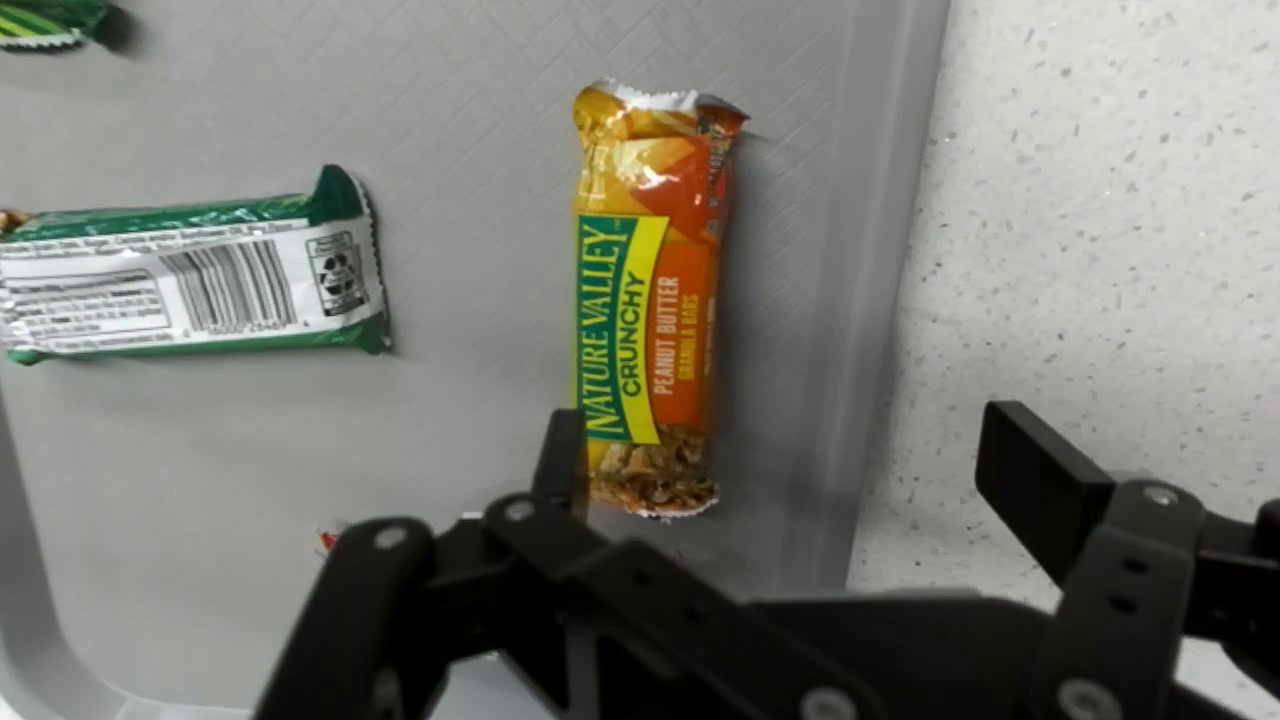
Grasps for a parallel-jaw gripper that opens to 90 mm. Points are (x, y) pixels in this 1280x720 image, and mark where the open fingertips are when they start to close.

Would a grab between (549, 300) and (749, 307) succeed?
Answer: Yes

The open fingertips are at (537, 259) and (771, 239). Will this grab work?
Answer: Yes

